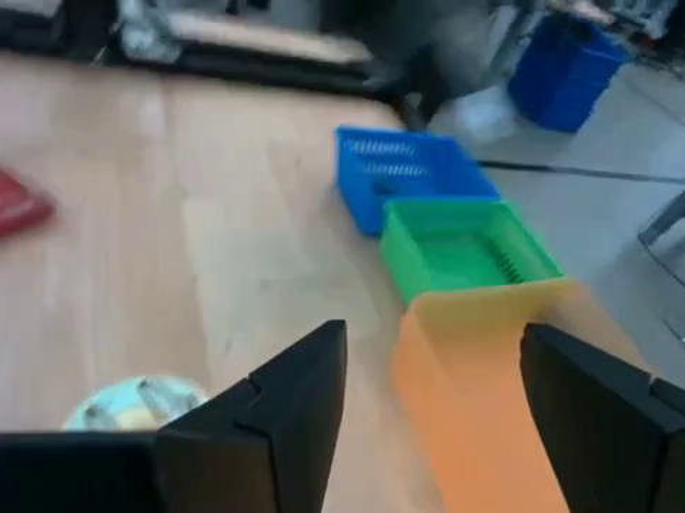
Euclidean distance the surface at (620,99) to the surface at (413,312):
471.4 cm
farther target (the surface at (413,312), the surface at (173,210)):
the surface at (173,210)
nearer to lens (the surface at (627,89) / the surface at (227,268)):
the surface at (227,268)
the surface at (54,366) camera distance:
28.9 cm
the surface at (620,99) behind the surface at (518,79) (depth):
95.8 cm
